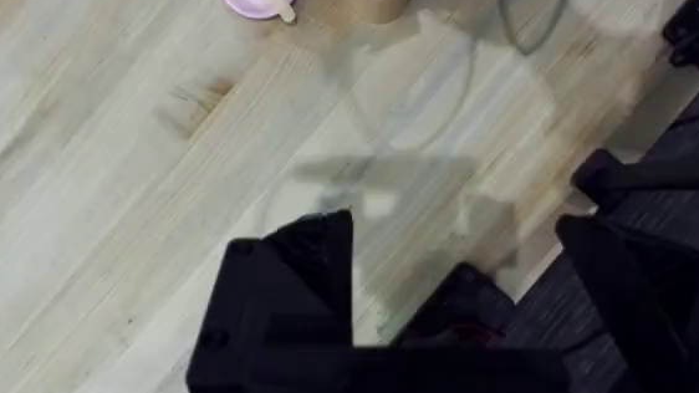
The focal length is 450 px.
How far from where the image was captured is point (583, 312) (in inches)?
50.56

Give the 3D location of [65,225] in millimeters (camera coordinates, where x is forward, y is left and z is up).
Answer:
(461, 287, -30)

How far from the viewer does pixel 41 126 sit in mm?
460

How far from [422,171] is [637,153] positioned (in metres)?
0.217

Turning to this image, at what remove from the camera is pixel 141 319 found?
46.1cm

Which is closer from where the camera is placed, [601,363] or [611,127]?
[611,127]

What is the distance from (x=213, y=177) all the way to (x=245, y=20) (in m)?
0.161

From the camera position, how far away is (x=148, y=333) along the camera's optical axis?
1.512 ft

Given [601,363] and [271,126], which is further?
[601,363]

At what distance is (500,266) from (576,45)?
0.771ft

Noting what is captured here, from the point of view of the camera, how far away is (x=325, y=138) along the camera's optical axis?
17.95 inches

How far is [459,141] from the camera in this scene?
0.454m

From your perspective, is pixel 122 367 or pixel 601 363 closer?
pixel 122 367

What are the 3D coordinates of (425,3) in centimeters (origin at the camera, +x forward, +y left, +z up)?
(45.3, -7.7, 19.4)

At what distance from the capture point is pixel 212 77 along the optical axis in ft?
1.499

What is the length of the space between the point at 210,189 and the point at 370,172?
0.530 ft

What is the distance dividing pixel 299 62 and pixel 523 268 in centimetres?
30.6

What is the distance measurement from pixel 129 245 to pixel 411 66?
336 mm

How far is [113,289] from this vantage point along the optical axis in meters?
0.461

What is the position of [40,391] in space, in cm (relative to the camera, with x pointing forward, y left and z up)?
(46.3, 31.3, -19.7)

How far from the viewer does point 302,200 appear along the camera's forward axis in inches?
17.99
